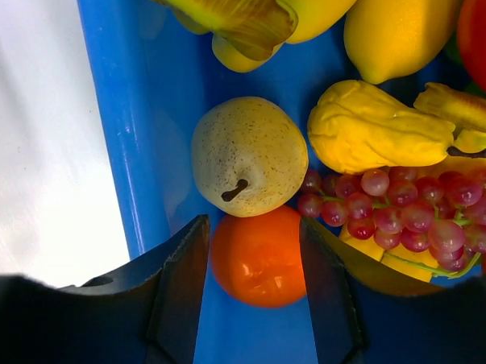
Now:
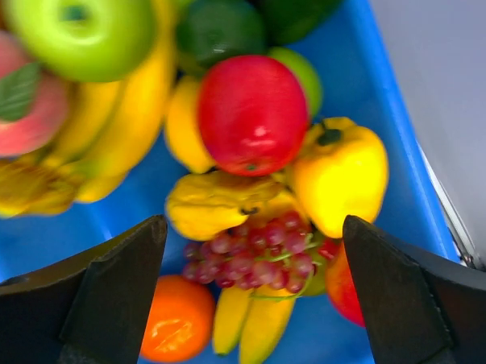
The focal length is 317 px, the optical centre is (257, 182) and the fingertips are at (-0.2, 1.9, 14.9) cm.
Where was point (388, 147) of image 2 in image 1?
out of view
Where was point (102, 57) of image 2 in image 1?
out of view
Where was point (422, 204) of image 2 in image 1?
out of view
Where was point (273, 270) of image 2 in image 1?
[460, 238]
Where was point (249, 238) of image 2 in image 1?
[420, 187]
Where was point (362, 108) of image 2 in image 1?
out of view
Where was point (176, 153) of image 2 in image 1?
[356, 44]
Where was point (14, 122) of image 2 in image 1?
out of view
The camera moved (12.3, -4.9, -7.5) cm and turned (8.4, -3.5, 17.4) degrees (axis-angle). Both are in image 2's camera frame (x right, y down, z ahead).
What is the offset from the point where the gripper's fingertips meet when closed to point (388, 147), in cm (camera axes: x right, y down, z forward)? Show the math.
Same point in image 1: out of view, so can't triangulate
Depth ≈ 24.0 cm
Right of the camera = (x - centre x) * depth / focal length = (388 - 257) * 24.0 / 317 = 9.9 cm
Down from the camera = (y - centre y) * depth / focal length = (147 - 182) * 24.0 / 317 = -2.6 cm
Offset = (right, down, depth) - fingertips = (9.9, -2.6, 24.0) - (-0.2, 1.9, 14.9) = (10.1, -4.5, 9.1) cm
If I closed now, would that point be between the fingertips? no
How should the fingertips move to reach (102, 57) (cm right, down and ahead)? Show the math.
Same point in image 1: out of view, so can't triangulate
Depth ≈ 18.2 cm
Right of the camera ≈ -9.0 cm
Down from the camera ≈ -7.3 cm
Offset = (right, down, depth) - fingertips = (-9.0, -7.3, 18.2) - (-0.2, 1.9, 14.9) = (-8.8, -9.2, 3.3) cm
If I closed now, would that point be between the fingertips? no
